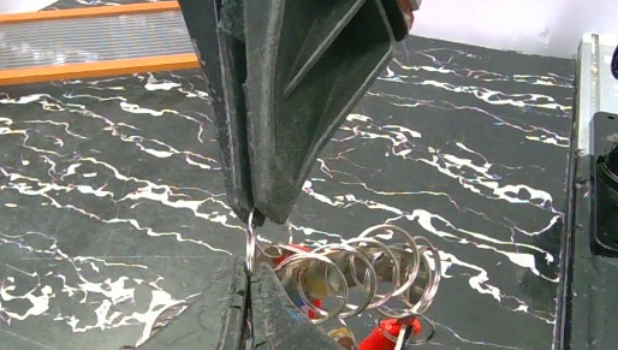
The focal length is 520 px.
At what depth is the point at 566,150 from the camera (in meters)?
0.497

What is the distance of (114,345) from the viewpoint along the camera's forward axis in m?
0.309

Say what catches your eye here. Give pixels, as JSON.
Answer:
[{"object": "keyring", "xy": [250, 239]}, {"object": "red-capped key", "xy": [381, 338]}]

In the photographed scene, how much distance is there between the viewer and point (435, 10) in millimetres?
722

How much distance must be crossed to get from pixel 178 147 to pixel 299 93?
340 millimetres

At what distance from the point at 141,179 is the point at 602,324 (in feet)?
1.177

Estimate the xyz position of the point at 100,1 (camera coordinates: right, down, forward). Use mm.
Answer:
(-312, -258, 762)

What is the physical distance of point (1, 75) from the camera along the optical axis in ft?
1.739

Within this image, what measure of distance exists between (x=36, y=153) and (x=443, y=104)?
0.403m

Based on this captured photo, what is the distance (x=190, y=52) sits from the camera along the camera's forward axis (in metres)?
0.619

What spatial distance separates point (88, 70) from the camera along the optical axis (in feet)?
1.797

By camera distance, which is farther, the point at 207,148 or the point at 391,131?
the point at 391,131

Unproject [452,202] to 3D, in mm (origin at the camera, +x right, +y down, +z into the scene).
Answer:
(115, 23, 434)

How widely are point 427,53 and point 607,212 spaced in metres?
0.297

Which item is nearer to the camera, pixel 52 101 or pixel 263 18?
pixel 263 18

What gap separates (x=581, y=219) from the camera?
0.423m

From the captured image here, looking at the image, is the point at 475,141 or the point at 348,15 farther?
the point at 475,141

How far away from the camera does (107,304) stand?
0.333 m
